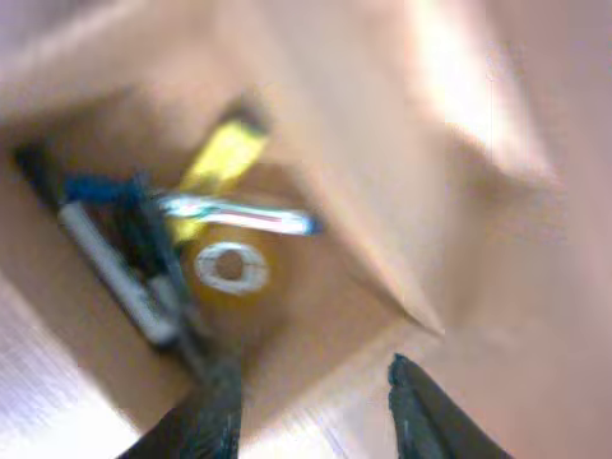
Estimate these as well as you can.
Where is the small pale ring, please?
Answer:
Inside the brown box
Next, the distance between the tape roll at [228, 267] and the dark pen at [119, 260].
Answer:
73 mm
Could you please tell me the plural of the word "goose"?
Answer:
Geese
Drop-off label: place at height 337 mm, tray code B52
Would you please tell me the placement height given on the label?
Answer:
The placement height is 337 mm.
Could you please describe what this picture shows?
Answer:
A blurry view from above of an open brown box holding several pens or markers and a small pale ring, with dark gripper tips at the bottom edge.
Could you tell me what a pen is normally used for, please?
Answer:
Writing or drawing
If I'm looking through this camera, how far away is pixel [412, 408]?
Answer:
74 mm
